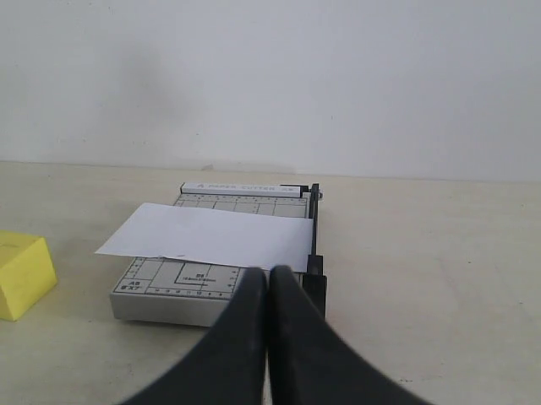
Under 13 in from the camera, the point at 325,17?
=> nope
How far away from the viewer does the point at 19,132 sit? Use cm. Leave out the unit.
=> 76
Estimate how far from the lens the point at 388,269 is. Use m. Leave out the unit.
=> 0.47
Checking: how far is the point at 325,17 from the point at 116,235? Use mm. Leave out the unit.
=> 407
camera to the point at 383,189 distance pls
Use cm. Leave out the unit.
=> 65
